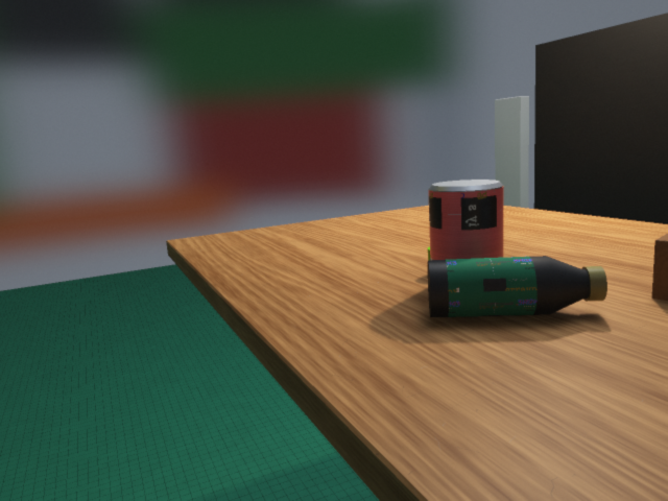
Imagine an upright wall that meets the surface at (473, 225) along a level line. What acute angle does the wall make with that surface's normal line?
90 degrees
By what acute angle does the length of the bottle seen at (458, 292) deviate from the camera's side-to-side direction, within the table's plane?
7 degrees
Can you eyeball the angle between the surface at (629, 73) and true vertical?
0 degrees
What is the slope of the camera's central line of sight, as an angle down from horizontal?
12 degrees
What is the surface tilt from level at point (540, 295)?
86 degrees
